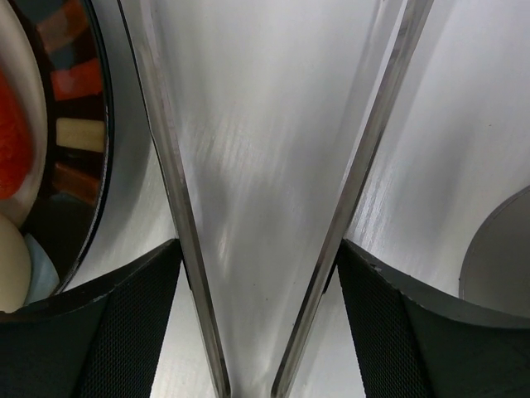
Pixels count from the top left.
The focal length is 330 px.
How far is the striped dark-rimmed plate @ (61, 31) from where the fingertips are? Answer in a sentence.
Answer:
It measures 113 mm.
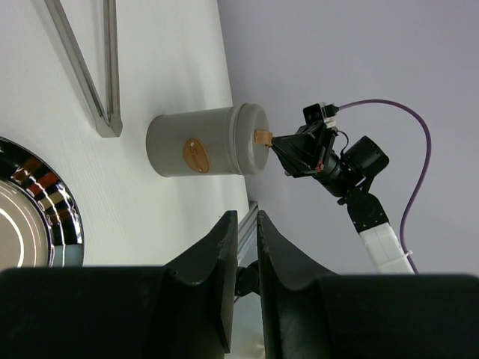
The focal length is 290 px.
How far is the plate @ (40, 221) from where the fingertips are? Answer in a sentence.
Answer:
It measures 247 mm.
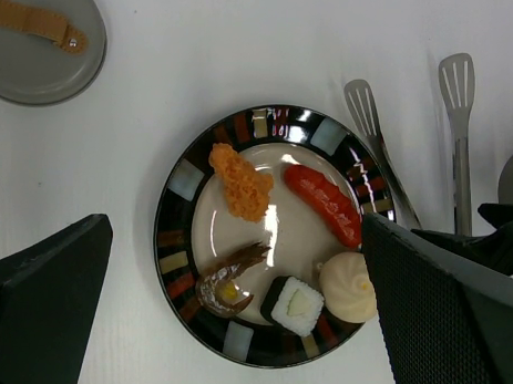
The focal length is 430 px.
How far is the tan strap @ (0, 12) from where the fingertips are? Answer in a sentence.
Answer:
It measures 267 mm.
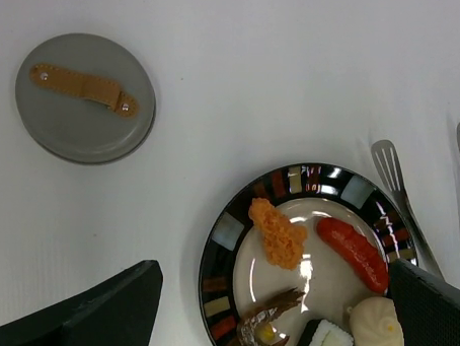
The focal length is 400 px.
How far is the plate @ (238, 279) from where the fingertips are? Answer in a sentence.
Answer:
It measures 217 mm.
